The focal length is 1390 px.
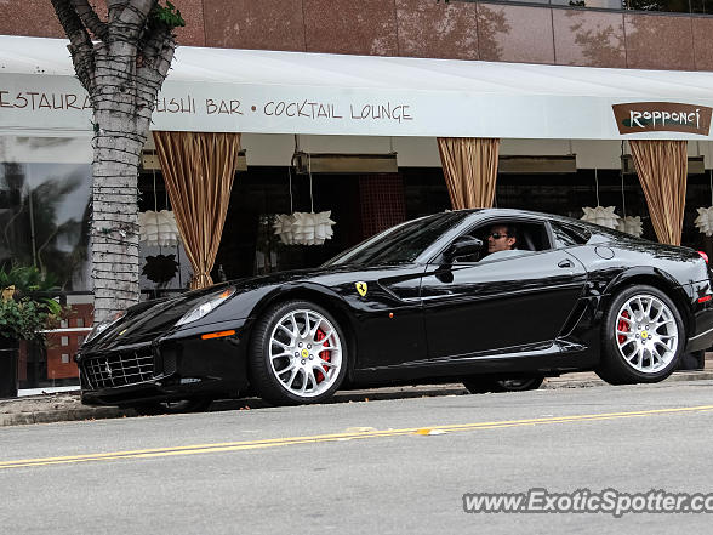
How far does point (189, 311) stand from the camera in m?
9.06

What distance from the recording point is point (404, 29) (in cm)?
1974

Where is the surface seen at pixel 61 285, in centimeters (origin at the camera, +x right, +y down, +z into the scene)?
(-316, 19, 1490)

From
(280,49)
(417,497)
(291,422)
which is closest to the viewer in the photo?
(417,497)

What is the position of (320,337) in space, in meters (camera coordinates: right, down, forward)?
(-0.24, 0.47, 9.24)

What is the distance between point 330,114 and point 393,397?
3684 millimetres

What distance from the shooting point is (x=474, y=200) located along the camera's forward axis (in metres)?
15.9

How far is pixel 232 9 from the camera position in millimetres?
18468

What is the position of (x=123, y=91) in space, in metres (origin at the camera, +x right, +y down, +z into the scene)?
(-2.00, -1.51, 11.93)

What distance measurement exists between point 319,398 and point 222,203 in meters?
5.90

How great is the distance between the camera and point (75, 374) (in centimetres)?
1406

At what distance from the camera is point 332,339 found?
9244 mm

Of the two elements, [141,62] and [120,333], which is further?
[141,62]

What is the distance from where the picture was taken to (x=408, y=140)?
19.4 m

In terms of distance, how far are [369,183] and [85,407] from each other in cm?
967

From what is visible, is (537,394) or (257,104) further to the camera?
(257,104)

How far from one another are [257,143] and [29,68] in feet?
18.2

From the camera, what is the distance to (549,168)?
67.2 ft

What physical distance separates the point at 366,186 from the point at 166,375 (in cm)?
1130

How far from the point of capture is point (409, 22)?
19.8 meters

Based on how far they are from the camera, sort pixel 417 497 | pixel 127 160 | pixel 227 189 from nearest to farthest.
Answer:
pixel 417 497 → pixel 127 160 → pixel 227 189

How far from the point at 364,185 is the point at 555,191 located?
356cm

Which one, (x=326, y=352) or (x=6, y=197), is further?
(x=6, y=197)
